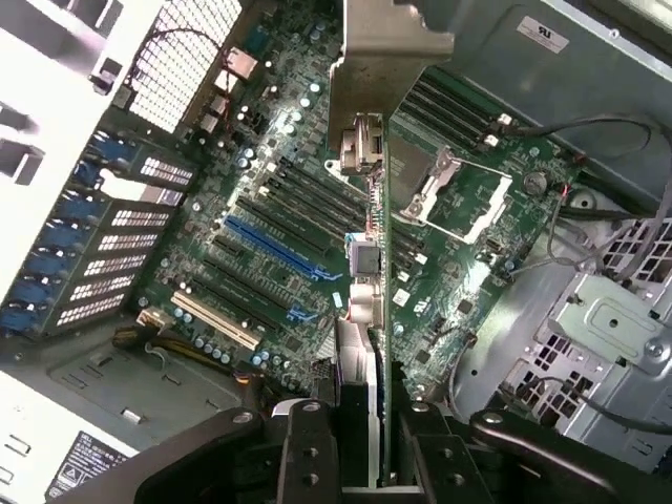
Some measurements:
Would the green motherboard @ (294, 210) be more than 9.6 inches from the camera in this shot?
Yep.

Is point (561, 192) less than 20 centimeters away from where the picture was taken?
Nope.

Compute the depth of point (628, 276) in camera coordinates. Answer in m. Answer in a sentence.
The range from the camera to point (628, 276) is 0.296 meters.

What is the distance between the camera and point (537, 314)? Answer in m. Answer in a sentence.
Point (537, 314) has a depth from the camera of 0.382 meters.

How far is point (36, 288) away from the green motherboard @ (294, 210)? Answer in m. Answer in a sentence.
distance from point (36, 288) to the green motherboard @ (294, 210) is roughly 0.192 meters

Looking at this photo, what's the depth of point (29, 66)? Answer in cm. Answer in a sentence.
Measured from the camera, point (29, 66) is 37.9 centimeters away.

